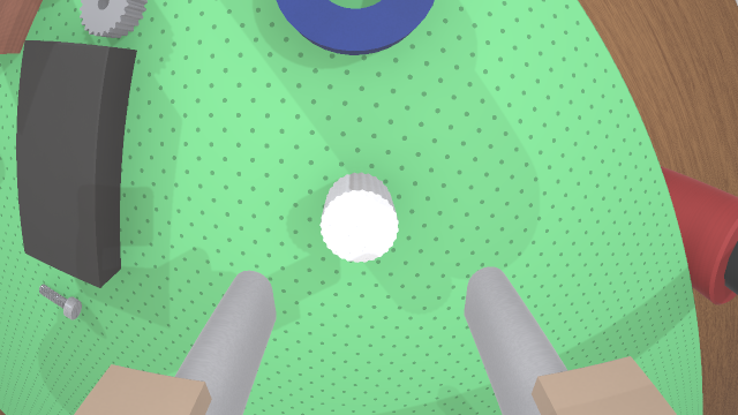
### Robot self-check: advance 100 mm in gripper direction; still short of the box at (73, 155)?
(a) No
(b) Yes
(a)

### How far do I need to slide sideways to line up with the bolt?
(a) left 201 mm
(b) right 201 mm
(a)

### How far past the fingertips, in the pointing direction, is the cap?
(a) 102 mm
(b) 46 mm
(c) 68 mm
(b)

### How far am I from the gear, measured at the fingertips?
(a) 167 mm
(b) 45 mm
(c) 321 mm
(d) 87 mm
(a)

